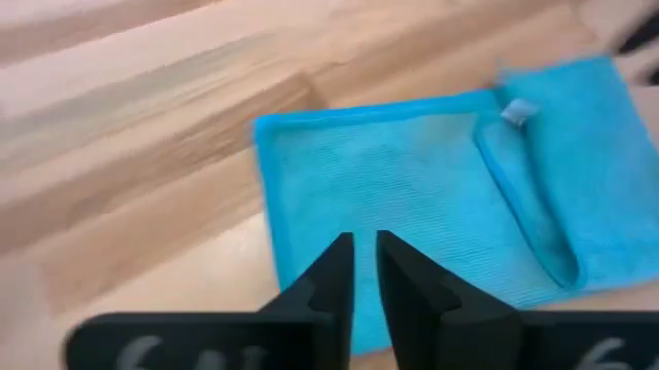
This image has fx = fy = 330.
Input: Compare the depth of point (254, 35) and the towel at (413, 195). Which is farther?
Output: The farther one is point (254, 35).
